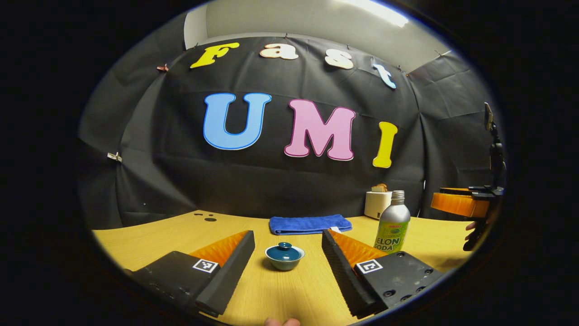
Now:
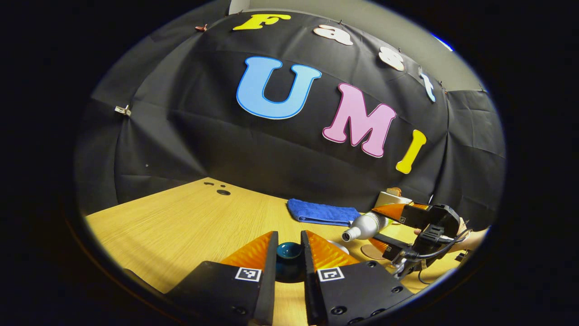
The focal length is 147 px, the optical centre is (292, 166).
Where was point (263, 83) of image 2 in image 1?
[223, 118]
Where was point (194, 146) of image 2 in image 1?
[180, 184]
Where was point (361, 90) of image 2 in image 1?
[312, 101]
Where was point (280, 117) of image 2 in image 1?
[243, 147]
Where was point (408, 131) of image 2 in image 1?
[374, 125]
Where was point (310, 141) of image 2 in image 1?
[276, 162]
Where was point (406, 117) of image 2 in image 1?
[367, 112]
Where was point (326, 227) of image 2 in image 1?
[305, 236]
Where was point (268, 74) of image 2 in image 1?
[225, 108]
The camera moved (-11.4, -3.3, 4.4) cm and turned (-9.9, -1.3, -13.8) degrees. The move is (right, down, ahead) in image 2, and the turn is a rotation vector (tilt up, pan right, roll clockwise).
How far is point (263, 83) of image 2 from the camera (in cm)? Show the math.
Same point in image 1: (223, 118)
Lens distortion: too large to triangulate
Depth ≈ 51.2 cm
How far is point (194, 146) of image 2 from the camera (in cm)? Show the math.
Same point in image 1: (180, 184)
Lens distortion: too large to triangulate
Depth ≈ 54.4 cm
